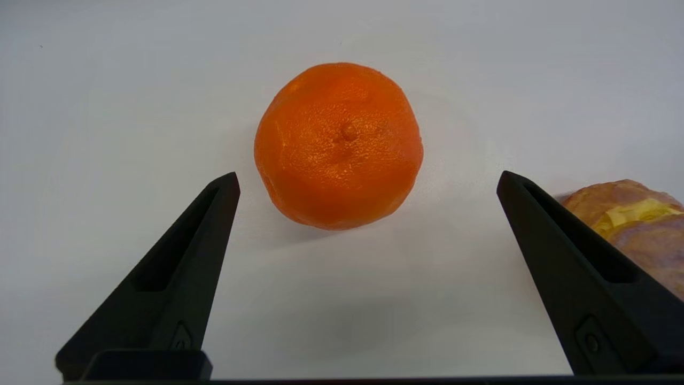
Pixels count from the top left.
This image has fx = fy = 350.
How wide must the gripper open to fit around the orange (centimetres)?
About 6.9 cm.

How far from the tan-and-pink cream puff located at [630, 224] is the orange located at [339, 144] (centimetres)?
About 13.8 cm.

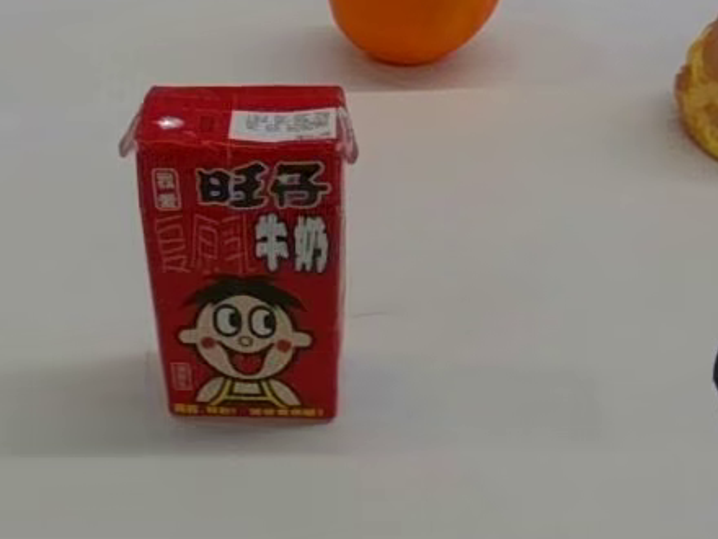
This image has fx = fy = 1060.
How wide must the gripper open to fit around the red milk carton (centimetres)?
About 4.8 cm.

